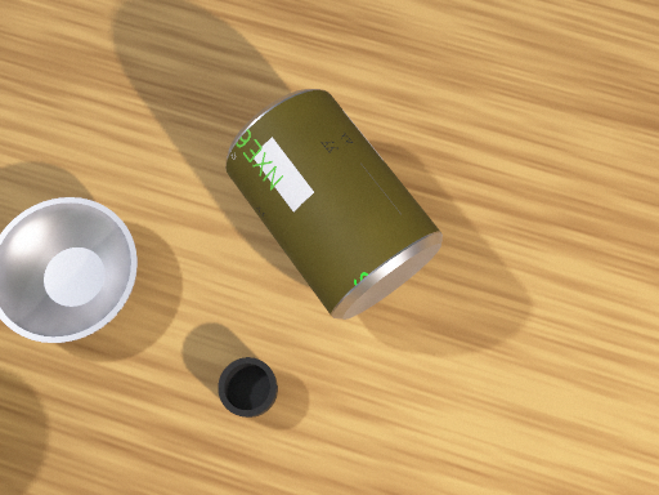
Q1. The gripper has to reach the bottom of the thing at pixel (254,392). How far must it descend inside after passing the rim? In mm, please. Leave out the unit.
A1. 13

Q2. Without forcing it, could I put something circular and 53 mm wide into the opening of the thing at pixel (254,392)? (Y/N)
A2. N

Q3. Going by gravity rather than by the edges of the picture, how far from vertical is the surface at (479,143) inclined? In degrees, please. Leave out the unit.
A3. 90

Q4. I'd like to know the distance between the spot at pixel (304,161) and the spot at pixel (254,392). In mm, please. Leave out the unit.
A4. 133

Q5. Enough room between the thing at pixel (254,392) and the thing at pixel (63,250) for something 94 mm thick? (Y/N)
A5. N

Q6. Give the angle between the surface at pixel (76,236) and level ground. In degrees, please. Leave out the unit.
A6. 30

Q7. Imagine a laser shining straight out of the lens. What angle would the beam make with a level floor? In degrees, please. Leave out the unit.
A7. 74

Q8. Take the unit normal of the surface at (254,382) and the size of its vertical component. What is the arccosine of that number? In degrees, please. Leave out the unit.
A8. 0

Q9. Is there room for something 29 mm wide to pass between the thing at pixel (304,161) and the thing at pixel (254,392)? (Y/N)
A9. Y

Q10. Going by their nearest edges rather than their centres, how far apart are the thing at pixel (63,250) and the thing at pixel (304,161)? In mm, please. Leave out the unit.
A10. 65

